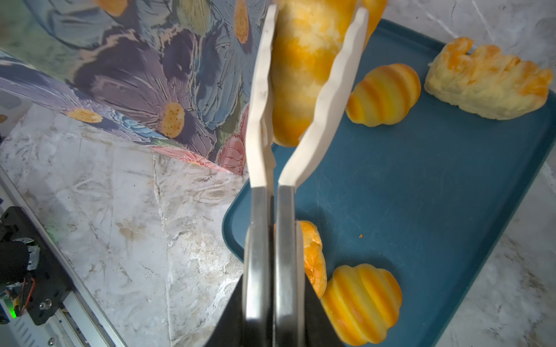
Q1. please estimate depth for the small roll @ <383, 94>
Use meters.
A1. ~0.230 meters.

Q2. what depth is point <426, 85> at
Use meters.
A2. ~0.253 meters.

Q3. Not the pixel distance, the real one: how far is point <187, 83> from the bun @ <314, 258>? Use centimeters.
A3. ~19.4 centimeters.

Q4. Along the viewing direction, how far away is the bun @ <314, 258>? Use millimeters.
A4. ~208 millimeters.

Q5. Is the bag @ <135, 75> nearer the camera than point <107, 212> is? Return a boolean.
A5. True

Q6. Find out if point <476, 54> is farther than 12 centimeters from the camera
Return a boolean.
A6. True

